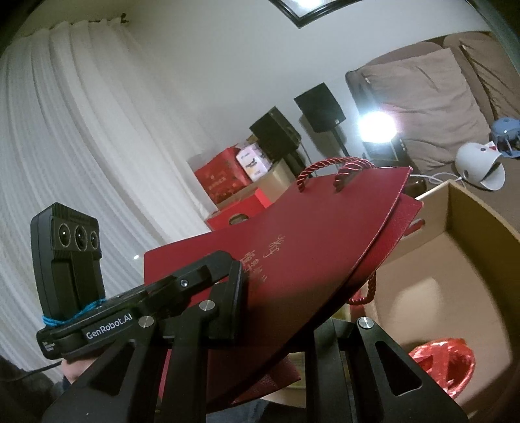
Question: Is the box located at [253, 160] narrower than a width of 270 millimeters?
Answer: Yes

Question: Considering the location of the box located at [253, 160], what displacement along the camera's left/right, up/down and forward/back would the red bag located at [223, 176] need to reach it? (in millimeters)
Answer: Right: 154 millimeters, then up: 77 millimeters, then back: 17 millimeters

